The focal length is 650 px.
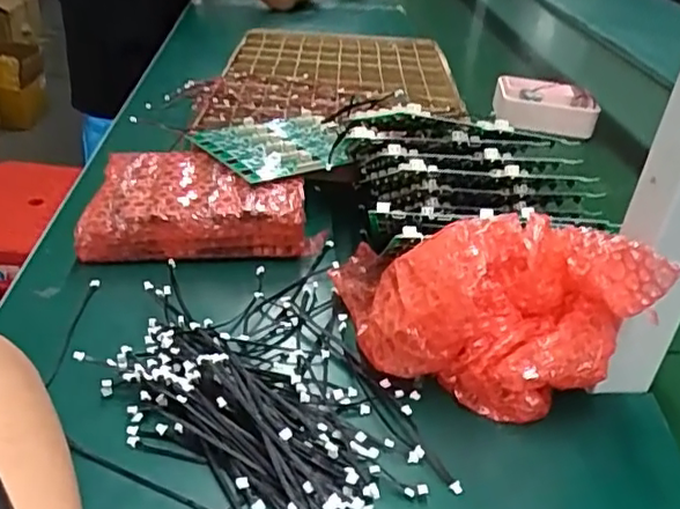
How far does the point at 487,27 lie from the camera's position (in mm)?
2237

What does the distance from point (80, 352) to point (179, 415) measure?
75 mm

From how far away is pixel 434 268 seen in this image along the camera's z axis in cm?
37.3

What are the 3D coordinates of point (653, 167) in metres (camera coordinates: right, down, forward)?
(0.178, -0.049, 0.370)

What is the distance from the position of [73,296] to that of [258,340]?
0.469 ft

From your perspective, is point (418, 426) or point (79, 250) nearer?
point (418, 426)

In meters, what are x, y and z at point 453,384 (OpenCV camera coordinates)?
(0.072, 0.082, 0.412)

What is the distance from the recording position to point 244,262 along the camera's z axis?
1.732ft

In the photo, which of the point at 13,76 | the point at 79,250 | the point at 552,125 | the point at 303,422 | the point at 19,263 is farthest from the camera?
the point at 13,76

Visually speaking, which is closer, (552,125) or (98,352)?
(98,352)

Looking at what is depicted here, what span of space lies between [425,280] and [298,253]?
17.3cm

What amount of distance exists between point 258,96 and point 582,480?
544 mm

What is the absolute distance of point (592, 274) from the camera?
36.1 centimetres

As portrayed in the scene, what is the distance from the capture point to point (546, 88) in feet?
2.88

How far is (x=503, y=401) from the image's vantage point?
1.321ft

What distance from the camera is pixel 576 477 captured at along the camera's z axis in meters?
0.38

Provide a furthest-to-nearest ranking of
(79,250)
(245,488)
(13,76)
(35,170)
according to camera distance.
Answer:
(13,76)
(35,170)
(79,250)
(245,488)

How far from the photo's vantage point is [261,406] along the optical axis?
380 mm

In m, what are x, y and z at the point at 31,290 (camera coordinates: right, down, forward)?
(-0.224, 0.027, 0.477)

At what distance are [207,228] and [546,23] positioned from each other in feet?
7.49

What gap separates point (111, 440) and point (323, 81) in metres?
0.52

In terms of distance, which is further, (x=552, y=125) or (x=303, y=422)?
(x=552, y=125)

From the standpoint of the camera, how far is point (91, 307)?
46.0 centimetres
